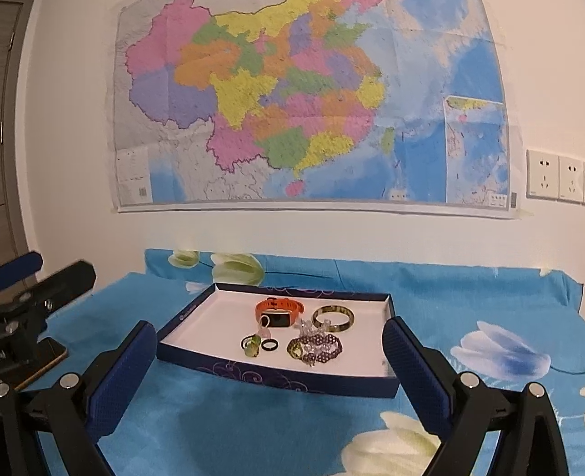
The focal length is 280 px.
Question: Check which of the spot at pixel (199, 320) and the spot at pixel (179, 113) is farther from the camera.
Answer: the spot at pixel (179, 113)

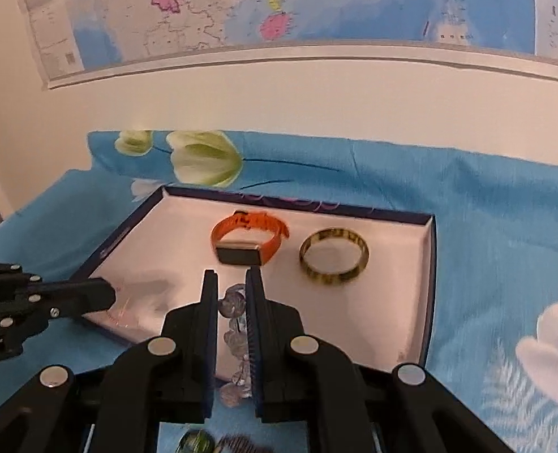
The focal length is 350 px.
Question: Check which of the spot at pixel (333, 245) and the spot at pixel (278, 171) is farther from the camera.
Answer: the spot at pixel (278, 171)

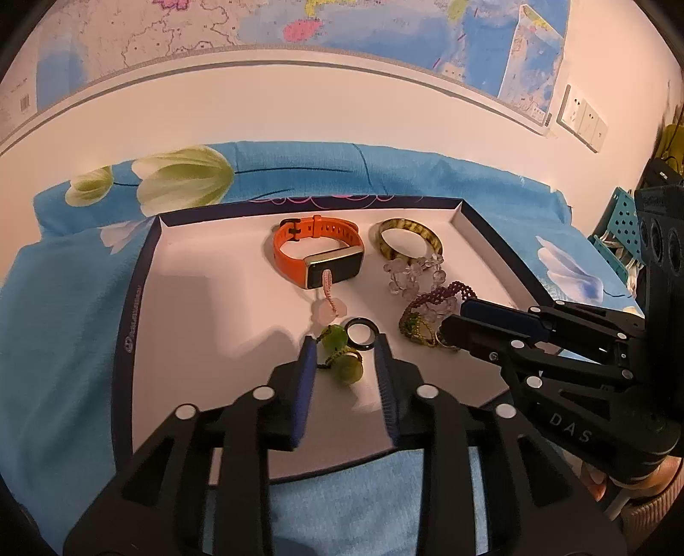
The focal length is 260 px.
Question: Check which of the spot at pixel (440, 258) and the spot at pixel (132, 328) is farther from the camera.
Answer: the spot at pixel (440, 258)

